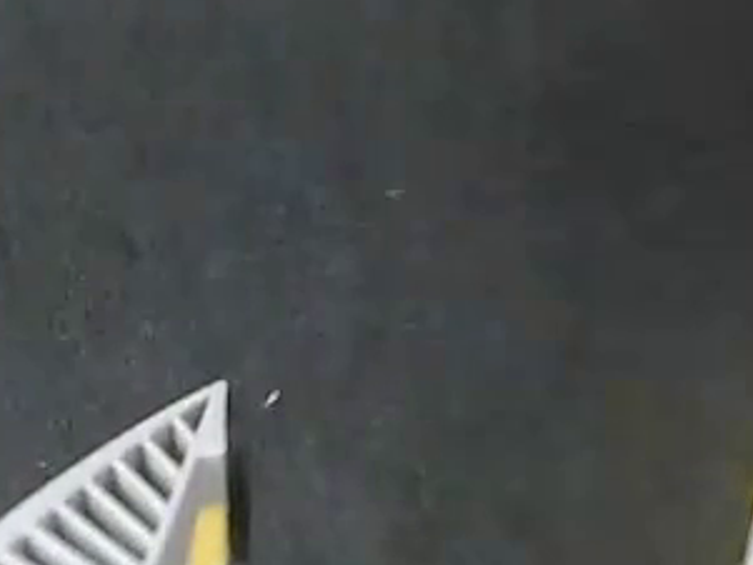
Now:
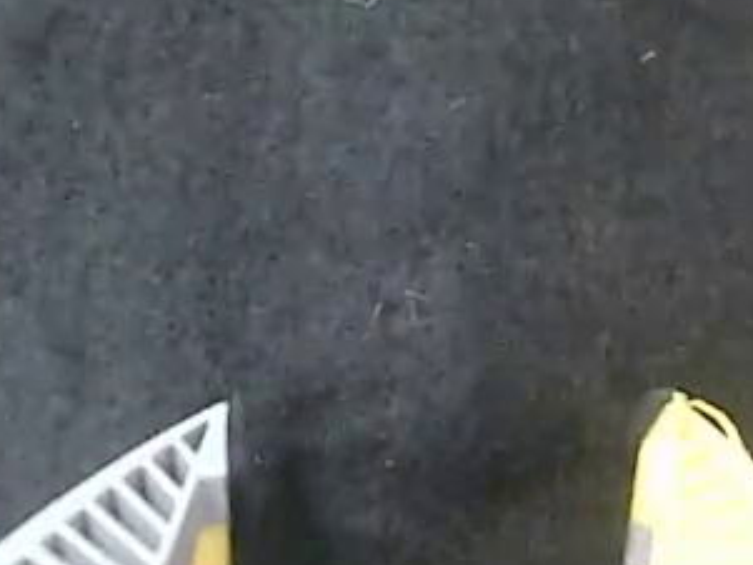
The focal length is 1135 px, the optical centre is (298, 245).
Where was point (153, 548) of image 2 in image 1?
on the gripper
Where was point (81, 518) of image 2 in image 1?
on the gripper
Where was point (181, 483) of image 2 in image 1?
on the gripper
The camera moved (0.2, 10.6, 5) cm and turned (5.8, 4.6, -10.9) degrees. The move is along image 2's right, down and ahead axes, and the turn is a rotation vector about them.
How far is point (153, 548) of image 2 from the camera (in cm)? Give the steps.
Match in image 1: it moves with the camera, so can't triangulate
Depth by eye ≈ 10.4 cm
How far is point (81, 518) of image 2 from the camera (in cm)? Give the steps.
Match in image 1: it moves with the camera, so can't triangulate
Depth by eye ≈ 10.5 cm
